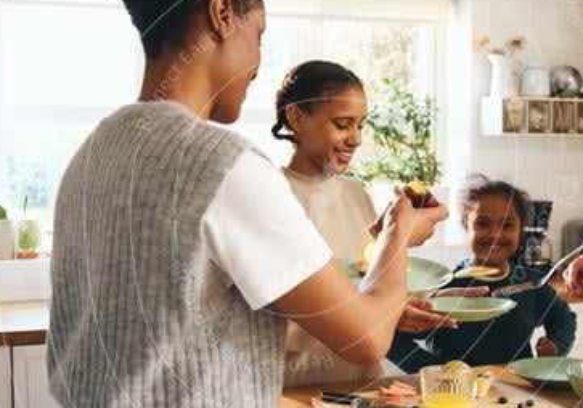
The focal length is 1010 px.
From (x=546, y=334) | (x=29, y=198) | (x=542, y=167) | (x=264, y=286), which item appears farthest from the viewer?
(x=542, y=167)

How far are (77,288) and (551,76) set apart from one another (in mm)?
3170

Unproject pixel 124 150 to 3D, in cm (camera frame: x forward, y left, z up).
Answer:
(105, 17, 6)

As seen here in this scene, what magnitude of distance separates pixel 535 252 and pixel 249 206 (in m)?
3.13

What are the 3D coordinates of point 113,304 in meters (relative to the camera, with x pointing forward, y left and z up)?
(1.07, 0.19, -0.11)

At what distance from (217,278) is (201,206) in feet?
0.30

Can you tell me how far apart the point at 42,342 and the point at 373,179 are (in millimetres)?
1502

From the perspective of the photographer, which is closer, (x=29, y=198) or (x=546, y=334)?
(x=546, y=334)

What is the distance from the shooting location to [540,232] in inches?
158

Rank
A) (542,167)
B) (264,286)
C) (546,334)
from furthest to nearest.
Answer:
(542,167), (546,334), (264,286)

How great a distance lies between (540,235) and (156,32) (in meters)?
3.11

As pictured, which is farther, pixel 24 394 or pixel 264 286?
pixel 24 394

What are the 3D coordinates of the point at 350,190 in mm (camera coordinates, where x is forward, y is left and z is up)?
(2473, -146, 33)

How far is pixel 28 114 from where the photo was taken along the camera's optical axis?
3469 millimetres

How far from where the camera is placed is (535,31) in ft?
13.2

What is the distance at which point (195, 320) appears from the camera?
1037 millimetres

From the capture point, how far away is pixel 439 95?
4.06 meters

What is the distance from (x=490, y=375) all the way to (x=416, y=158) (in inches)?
81.3

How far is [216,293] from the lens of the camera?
1049 mm

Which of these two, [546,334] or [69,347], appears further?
[546,334]

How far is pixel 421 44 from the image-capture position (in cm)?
404

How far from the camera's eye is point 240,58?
3.83ft

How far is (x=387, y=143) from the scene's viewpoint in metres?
3.82
